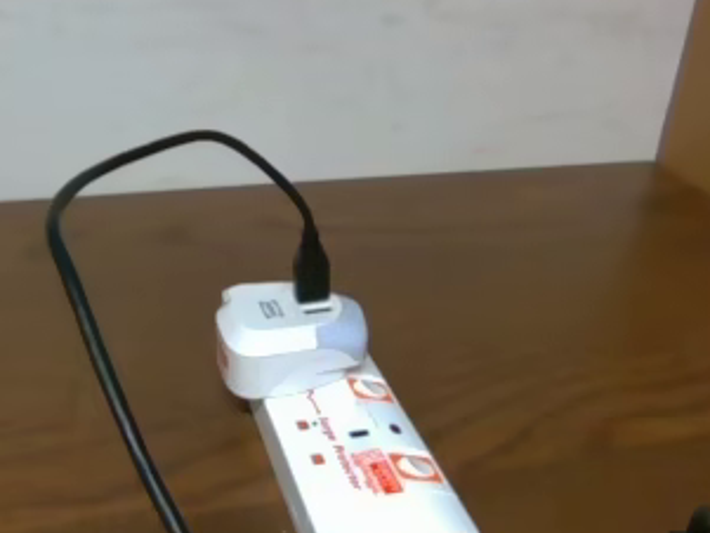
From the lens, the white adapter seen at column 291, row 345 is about 34.9 cm away.
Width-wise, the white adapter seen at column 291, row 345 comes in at 6.9 cm.
